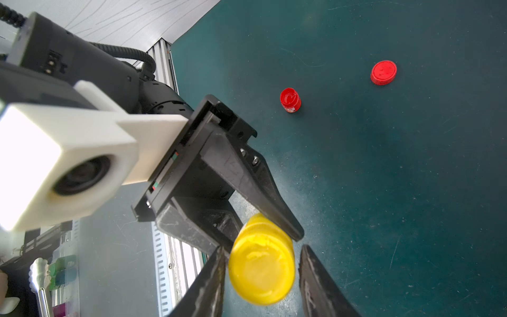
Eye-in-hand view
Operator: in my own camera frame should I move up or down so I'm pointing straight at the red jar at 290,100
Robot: up
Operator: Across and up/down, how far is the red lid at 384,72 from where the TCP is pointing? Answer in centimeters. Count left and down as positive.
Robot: -19.6, -7.1
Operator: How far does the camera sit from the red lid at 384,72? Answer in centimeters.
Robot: 28.0
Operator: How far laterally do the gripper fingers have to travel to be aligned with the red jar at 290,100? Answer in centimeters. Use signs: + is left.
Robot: -5.4
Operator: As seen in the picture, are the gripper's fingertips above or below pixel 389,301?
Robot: above
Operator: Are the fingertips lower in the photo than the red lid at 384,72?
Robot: yes
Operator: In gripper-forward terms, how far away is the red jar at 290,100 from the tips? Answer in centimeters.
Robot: 25.9
